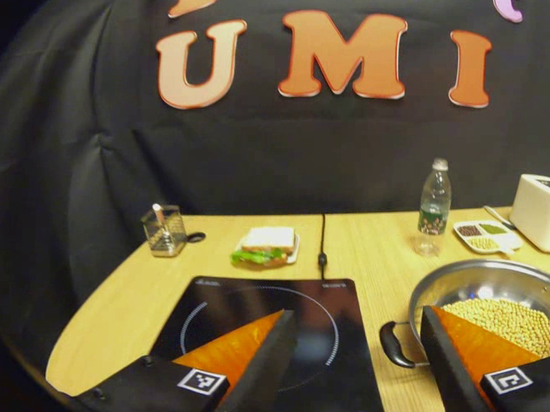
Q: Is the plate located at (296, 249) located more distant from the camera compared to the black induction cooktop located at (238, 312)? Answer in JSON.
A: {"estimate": true}
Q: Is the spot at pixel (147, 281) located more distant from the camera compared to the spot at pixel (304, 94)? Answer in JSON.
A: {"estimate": false}
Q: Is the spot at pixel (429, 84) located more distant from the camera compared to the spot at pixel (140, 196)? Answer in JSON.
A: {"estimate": false}
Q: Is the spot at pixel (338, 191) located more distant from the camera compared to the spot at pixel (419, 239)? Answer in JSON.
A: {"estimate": true}
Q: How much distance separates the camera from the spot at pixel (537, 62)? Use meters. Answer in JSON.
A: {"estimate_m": 0.463}
